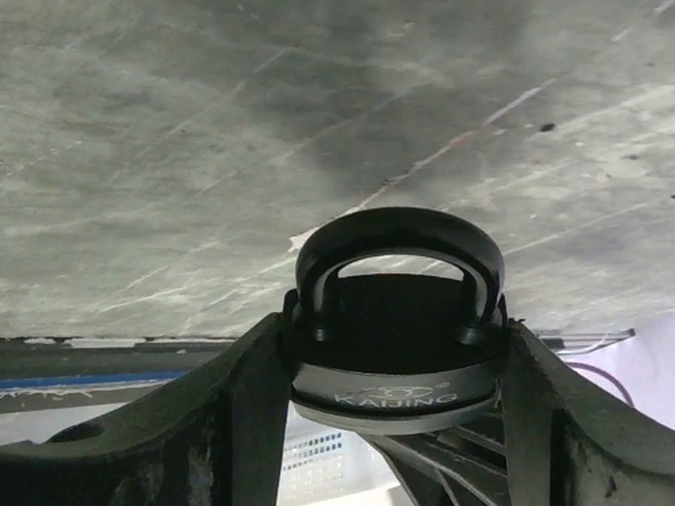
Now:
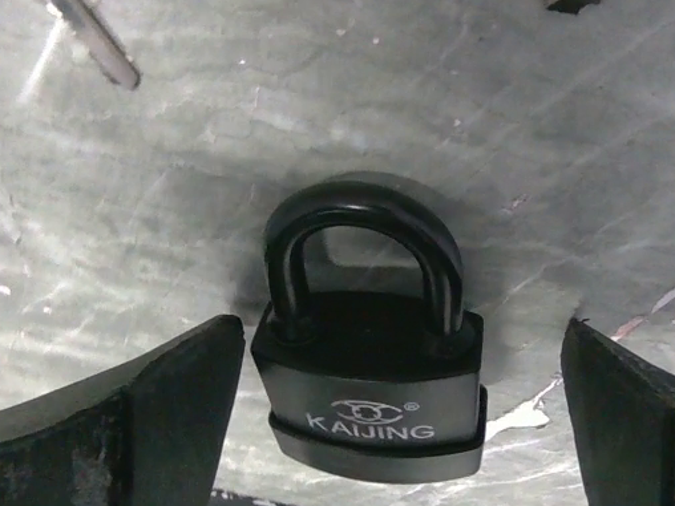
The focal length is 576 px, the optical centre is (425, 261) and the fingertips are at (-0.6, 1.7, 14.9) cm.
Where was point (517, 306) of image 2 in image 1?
[375, 122]
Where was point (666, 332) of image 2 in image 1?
[486, 142]
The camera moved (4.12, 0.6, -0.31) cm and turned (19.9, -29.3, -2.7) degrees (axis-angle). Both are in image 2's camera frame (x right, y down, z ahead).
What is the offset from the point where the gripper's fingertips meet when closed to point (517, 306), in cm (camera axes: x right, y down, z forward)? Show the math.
Match in image 1: (375, 122)
Lens distortion: small
Corrected for the turn = (375, 122) rotated by (-19.9, 29.3, 2.7) degrees = (689, 331)
Shift in x = 689 - 517 = 172 px
Pixels from centre = 689 - 425 = 264 px
Depth = (focal length · move right - pixels from centre · move ahead) / shift = (576 · 4.12 - 264 · (-0.31)) / 172 = (2373.12 - (-81.84)) / 172 = 2454.96 / 172 = 14.3 cm
Right of the camera = (x - centre x) · depth / focal length = (517 - 425) · 14.3 / 576 = 2.3 cm
Down from the camera = (y - centre y) · depth / focal length = (306 - 261) · 14.3 / 576 = 1.1 cm
From the fingertips = (right, down, depth) - fingertips = (2.3, 1.1, 14.3) - (-0.6, 1.7, 14.9) = (2.9, -0.6, -0.6) cm
Between the fingers? maybe
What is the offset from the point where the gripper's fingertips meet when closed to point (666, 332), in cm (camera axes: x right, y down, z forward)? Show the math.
Match in image 1: (486, 142)
Lens distortion: small
Corrected for the turn = (486, 142) rotated by (-19.9, 29.3, 2.7) degrees = (836, 357)
Shift in x = 836 - 666 = 170 px
Pixels from centre = 836 - 425 = 411 px
Depth = (focal length · move right - pixels from centre · move ahead) / shift = (576 · 4.12 - 411 · (-0.31)) / 170 = (2373.12 - (-127.41)) / 170 = 2500.53 / 170 = 14.7 cm
Right of the camera = (x - centre x) · depth / focal length = (666 - 425) · 14.7 / 576 = 6.2 cm
Down from the camera = (y - centre y) · depth / focal length = (332 - 261) · 14.7 / 576 = 1.8 cm
From the fingertips = (right, down, depth) - fingertips = (6.2, 1.8, 14.7) - (-0.6, 1.7, 14.9) = (6.8, 0.1, -0.2) cm
Between the fingers? no
